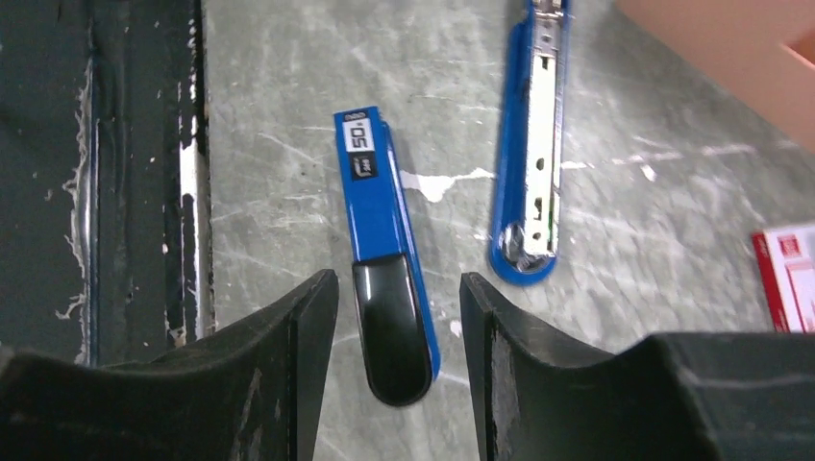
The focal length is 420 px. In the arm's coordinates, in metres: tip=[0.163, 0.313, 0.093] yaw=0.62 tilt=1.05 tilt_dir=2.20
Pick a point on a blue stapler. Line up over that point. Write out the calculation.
Blue stapler: at (397, 335)
Where the gripper would land: (402, 284)
Offset right in the picture ≈ -0.002 m
Offset up in the picture ≈ -0.020 m
Picture right, in the arm's axes = (cos(yaw), sin(yaw)) = (cos(0.62), sin(0.62)) = (0.814, 0.581)
Picture up, in the arm's axes = (-sin(yaw), cos(yaw)) = (-0.581, 0.814)
Move = offset right × picture right + offset up × picture up = -0.002 × (0.814, 0.581) + (-0.020) × (-0.581, 0.814) = (0.010, -0.017) m
New position = tip + move = (0.163, 0.313) + (0.010, -0.017) = (0.173, 0.296) m
Length of the move = √(0.010² + (-0.017)²) = 0.01972 m
Lined up already (within 0.02 m)? 0.01972 < 0.02, so yes
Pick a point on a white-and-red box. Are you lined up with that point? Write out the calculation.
White-and-red box: at (785, 244)
Where the gripper would land: (402, 284)
Offset right in the picture ≈ 0.202 m
Offset up in the picture ≈ 0.024 m
Picture right, in the arm's axes = (cos(yaw), sin(yaw)) = (cos(0.62), sin(0.62)) = (0.814, 0.581)
Picture up, in the arm's axes = (-sin(yaw), cos(yaw)) = (-0.581, 0.814)
Move = offset right × picture right + offset up × picture up = 0.202 × (0.814, 0.581) + 0.024 × (-0.581, 0.814) = (0.150, 0.137) m
New position = tip + move = (0.163, 0.313) + (0.150, 0.137) = (0.313, 0.450) m
Length of the move = √(0.150² + 0.137²) = 0.203 m
Lined up (within 0.02 m)? 0.203 ≥ 0.02, so no
